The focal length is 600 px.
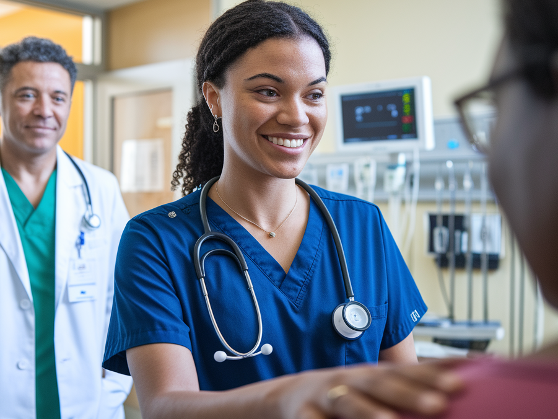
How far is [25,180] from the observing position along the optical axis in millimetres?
2009

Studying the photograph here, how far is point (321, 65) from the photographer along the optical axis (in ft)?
3.73

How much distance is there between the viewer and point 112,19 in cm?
403

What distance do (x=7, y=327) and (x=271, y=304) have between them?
43.2 inches

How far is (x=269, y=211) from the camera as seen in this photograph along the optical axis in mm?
1179

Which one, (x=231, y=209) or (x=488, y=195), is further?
(x=488, y=195)

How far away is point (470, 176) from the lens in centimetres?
260

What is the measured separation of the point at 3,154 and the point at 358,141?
1.40 m

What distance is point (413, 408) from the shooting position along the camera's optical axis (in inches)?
16.4

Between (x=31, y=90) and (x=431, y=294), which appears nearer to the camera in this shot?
(x=31, y=90)

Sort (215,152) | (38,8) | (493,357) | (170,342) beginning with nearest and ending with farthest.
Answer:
(493,357)
(170,342)
(215,152)
(38,8)

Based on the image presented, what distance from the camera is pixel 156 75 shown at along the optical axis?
144 inches

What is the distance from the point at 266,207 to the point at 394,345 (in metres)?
0.36

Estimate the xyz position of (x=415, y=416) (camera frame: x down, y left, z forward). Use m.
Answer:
(0.15, -0.10, 0.42)

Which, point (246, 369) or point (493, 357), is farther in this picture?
point (246, 369)

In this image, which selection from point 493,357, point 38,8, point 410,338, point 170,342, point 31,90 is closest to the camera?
point 493,357

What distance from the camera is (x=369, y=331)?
106 centimetres

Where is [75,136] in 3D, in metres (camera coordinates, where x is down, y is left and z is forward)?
(-0.49, 1.38, 4.07)

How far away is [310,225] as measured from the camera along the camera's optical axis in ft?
3.85

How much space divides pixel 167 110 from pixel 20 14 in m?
1.06

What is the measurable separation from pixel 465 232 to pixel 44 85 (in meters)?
1.82

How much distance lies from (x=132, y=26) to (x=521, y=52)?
3803mm

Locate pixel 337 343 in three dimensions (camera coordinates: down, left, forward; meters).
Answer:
(0.23, -0.10, 1.03)
